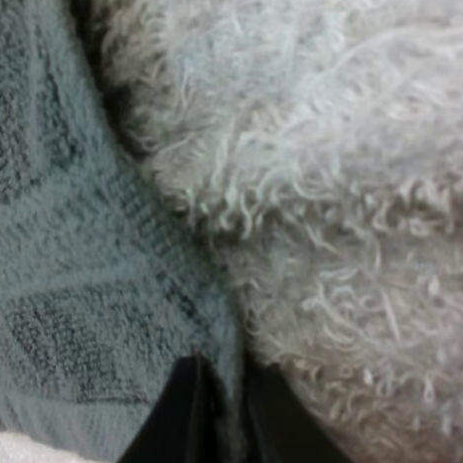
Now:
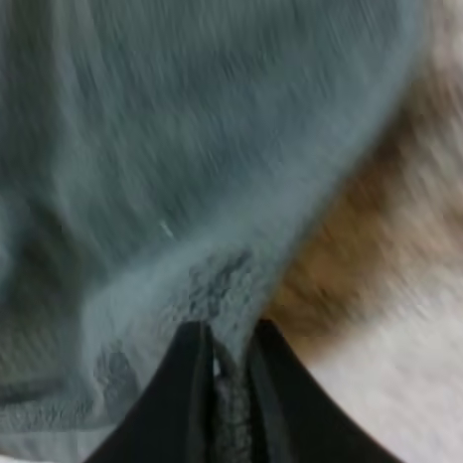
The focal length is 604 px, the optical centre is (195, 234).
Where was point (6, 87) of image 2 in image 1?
out of view
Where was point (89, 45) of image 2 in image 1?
out of view
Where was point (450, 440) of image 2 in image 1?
out of view
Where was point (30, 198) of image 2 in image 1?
out of view
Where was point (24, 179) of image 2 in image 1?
out of view
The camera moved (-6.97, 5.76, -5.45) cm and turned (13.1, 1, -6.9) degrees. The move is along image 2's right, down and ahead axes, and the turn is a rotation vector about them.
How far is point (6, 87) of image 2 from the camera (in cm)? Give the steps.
Match in image 1: out of view, so can't triangulate
Depth by eye ≈ 29.7 cm
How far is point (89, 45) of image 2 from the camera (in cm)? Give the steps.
Match in image 1: out of view, so can't triangulate
Depth by eye ≈ 25.1 cm
